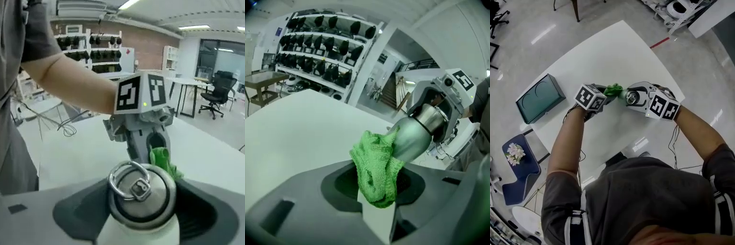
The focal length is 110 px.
1. Estimate the camera's range to the spot at pixel [233, 112]. A rough figure will do.
2.2 meters.
2. Q: distance between the spot at pixel [216, 100] and the spot at pixel [233, 80]? A rough figure will do.
0.7 meters.
3. Looking at this photo, what's the depth of the spot at pixel [58, 155]? A rough figure will do.
0.3 meters.
4. Find the depth of the spot at pixel [137, 36]. A rough figure will do.
3.5 meters.
5. Give the depth of the spot at pixel [233, 80] relative to the camera. A rough figure will do.
1.6 meters.
6. Compared with the spot at pixel [104, 61], is the spot at pixel [216, 100] closer to the camera? Answer yes or no.
Yes.
7. does the spot at pixel [147, 74] exceed 0.08 meters in distance from the camera
Answer yes or no.
Yes.
